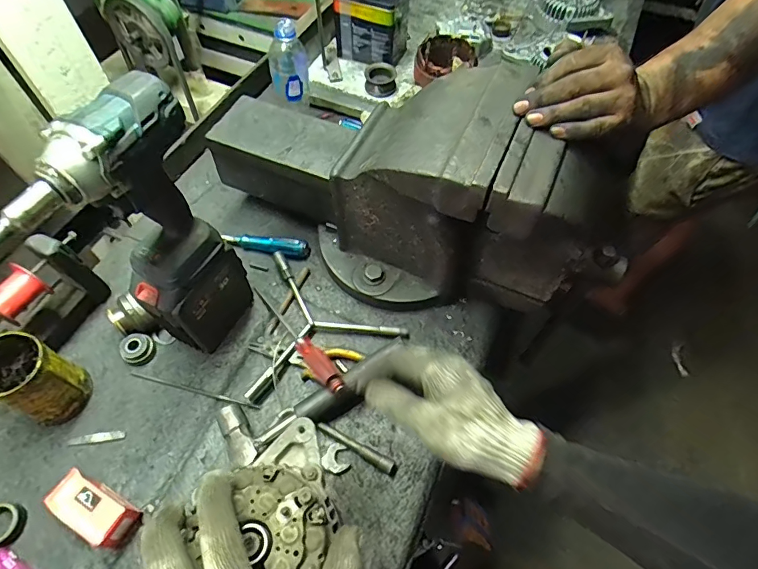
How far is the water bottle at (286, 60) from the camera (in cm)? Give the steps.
Endpoints: (287, 18), (289, 103)
Physical size ≈ 13.5 cm
Size in pixels = √((289 - 287)² + (103 - 18)²) = 85 px
Focal length ≈ 440 px
Depth = focal length · physical size / size in pixels = 440 · 13.5 / 85 = 69.9 cm
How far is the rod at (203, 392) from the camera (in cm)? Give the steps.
Endpoints: (130, 374), (259, 408)
Physical size ≈ 17.2 cm
Size in pixels = √((259 - 130)² + (408 - 374)²) = 133 px
Depth = focal length · physical size / size in pixels = 440 · 17.2 / 133 = 56.9 cm
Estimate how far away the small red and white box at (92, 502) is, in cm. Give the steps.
Endpoints: (55, 485), (126, 537)
Physical size ≈ 9.6 cm
Size in pixels = √((126 - 55)² + (537 - 485)²) = 88 px
Depth = focal length · physical size / size in pixels = 440 · 9.6 / 88 = 48.0 cm
